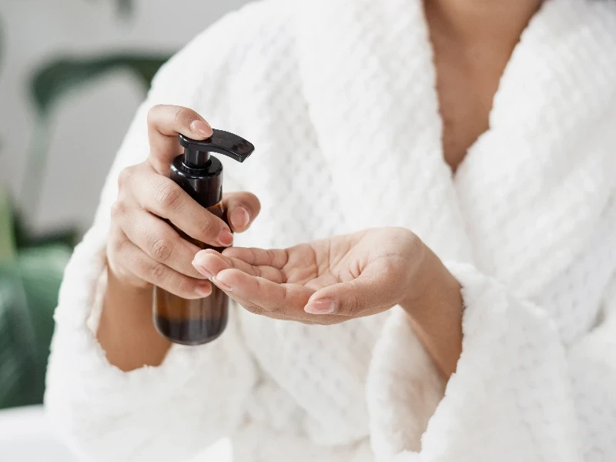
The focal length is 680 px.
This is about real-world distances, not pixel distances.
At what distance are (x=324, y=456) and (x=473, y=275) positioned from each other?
31 centimetres

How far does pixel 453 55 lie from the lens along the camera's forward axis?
90 cm

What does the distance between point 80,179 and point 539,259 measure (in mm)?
1250

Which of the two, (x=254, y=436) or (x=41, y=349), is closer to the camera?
(x=254, y=436)

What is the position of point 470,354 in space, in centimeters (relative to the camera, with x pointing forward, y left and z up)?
(69, -16, -13)

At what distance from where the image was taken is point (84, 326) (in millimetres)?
686

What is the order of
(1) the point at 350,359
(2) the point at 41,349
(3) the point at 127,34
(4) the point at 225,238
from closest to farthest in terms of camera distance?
(4) the point at 225,238
(1) the point at 350,359
(2) the point at 41,349
(3) the point at 127,34

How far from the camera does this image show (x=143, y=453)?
31.0 inches

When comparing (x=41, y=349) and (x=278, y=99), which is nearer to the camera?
(x=278, y=99)

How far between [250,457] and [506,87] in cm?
56

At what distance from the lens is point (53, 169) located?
1.69m

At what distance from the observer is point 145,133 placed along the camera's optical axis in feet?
2.48

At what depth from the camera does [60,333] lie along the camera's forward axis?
721mm

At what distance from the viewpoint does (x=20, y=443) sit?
0.97 metres

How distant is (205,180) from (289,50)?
35 centimetres

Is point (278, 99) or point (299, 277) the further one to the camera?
point (278, 99)

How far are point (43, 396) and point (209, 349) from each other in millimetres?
717

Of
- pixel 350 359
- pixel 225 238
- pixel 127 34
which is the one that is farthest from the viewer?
pixel 127 34

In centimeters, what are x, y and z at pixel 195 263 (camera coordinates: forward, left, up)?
(49, 8, -2)

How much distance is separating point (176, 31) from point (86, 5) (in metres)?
0.22

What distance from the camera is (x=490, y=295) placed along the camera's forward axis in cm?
71

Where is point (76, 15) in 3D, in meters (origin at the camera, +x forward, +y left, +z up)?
(1.56, 0.53, 0.50)

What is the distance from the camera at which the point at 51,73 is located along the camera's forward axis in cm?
141
